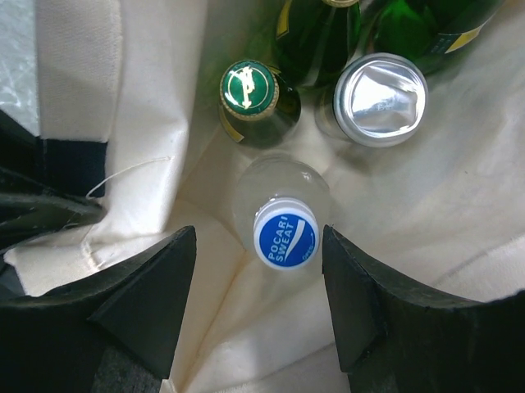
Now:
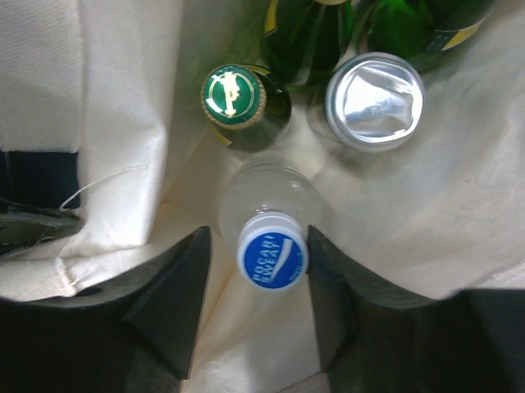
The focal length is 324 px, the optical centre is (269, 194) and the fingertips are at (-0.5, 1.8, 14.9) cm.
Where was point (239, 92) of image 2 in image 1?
[254, 86]
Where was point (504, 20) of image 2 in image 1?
[504, 25]
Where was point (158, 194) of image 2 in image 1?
[177, 185]
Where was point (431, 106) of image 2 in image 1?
[434, 106]
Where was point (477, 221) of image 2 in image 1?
[474, 207]
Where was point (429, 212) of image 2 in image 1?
[430, 202]
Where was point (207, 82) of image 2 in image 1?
[225, 76]
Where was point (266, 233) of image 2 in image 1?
[280, 215]
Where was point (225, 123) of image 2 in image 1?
[242, 113]
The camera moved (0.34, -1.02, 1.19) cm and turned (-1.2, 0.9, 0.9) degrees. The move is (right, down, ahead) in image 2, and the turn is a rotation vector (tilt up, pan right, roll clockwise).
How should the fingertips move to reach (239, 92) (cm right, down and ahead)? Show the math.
In image 1: (254, 86)
Lens distortion: small
With the camera's turn undone = (254, 86) rotated by (1.2, -0.9, -0.9) degrees = (247, 79)
Parallax in y = 79 - 92 = -13 px
Pixels from centre = 79 - 194 = -115 px
Depth = (focal length * move down - pixels from centre * move ahead) / parallax = (324 * (-1.02) - (-115) * 1.19) / (-13) = (-330.48 - (-136.85)) / (-13) = -193.63 / (-13) = 14.9 cm
Right of the camera = (x - centre x) * depth / focal length = (239 - 269) * 14.9 / 324 = -1.4 cm
Down from the camera = (y - centre y) * depth / focal length = (92 - 194) * 14.9 / 324 = -4.7 cm
From the fingertips = (right, down, depth) - fingertips = (-1.4, -4.7, 14.9) - (-0.5, 1.8, 14.9) = (-0.9, -6.5, 0.0) cm
Between the fingers? no
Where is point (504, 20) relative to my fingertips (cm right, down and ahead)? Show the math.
In image 1: (504, 25)
Lens distortion: small
With the camera's turn undone = (504, 25) rotated by (1.2, -0.9, -0.9) degrees = (496, 15)
Parallax in x = 496 - 504 = -8 px, too small to triangulate
Depth by eye ~ 20.1 cm
Right of the camera ~ 14.9 cm
Down from the camera ~ -11.0 cm
From the fingertips = (right, down, depth) - fingertips = (14.9, -11.0, 20.1) - (-0.5, 1.8, 14.9) = (15.4, -12.8, 5.2) cm
Between the fingers? no
